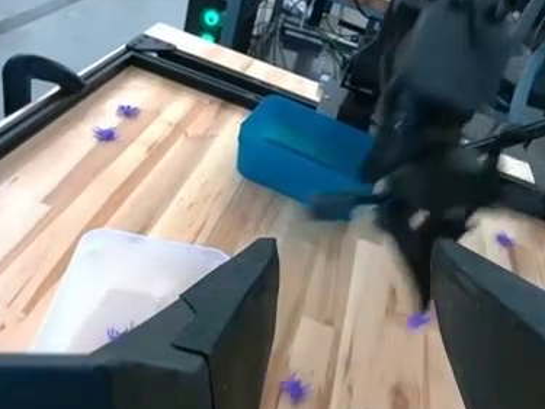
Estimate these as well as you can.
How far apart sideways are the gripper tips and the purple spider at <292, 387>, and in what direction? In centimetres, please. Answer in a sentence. Relative to the jaws, the side-to-side position of the purple spider at <292, 387> is 3.2 centimetres to the left.
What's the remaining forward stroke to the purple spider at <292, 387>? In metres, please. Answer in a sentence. Only counting the approach direction, the purple spider at <292, 387> is forward of the fingertip plane by 0.228 metres.
